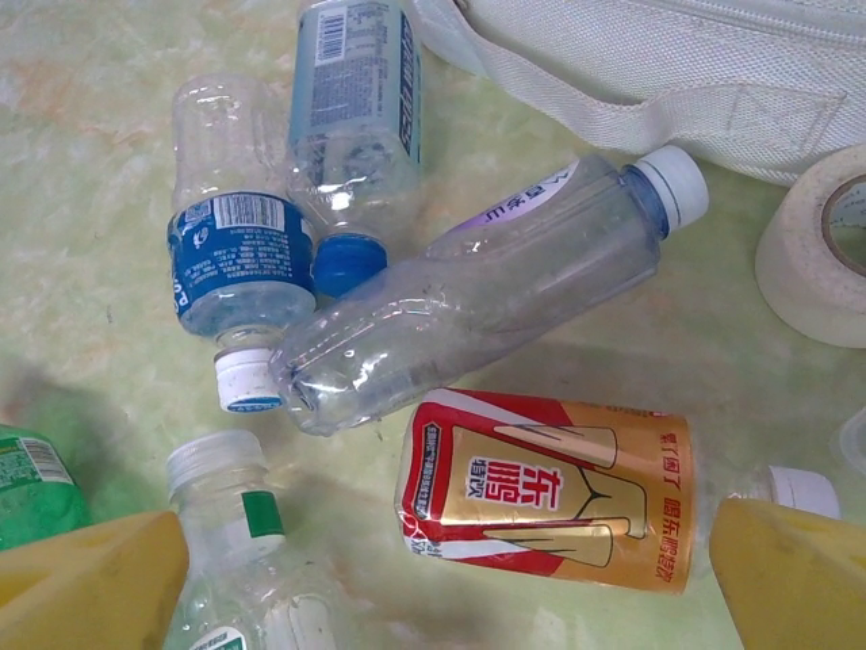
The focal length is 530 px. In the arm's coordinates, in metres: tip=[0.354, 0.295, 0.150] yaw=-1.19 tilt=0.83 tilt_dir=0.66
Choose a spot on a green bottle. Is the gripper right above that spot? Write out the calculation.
Green bottle: at (43, 504)
Spot straight below the gripper: (519, 526)
Error right in the picture: about -0.221 m
Error up in the picture: about 0.013 m
Picture right, in the arm's axes = (cos(yaw), sin(yaw)) = (cos(-1.19), sin(-1.19)) = (0.372, -0.928)
Picture up, in the arm's axes = (-sin(yaw), cos(yaw)) = (0.928, 0.372)
Move = error right * picture right + error up * picture up = -0.221 * (0.372, -0.928) + 0.013 * (0.928, 0.372) = (-0.070, 0.210) m
Goal = tip + move = (0.354, 0.295) + (-0.070, 0.210) = (0.284, 0.505) m
Distance to move = sqrt((-0.070)^2 + 0.210^2) = 0.221 m
Lined up (within 0.02 m)? 0.221 >= 0.02, so no
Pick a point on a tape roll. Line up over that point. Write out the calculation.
Tape roll: at (809, 263)
Spot straight below the gripper: (519, 526)
Error right in the picture: about 0.104 m
Error up in the picture: about 0.081 m
Picture right, in the arm's axes = (cos(yaw), sin(yaw)) = (cos(-1.19), sin(-1.19)) = (0.372, -0.928)
Picture up, in the arm's axes = (-sin(yaw), cos(yaw)) = (0.928, 0.372)
Move = error right * picture right + error up * picture up = 0.104 * (0.372, -0.928) + 0.081 * (0.928, 0.372) = (0.114, -0.066) m
Goal = tip + move = (0.354, 0.295) + (0.114, -0.066) = (0.468, 0.229) m
Distance to move = sqrt(0.114^2 + (-0.066)^2) = 0.132 m
Lined up to begin with (within 0.02 m)? 0.132 >= 0.02, so no
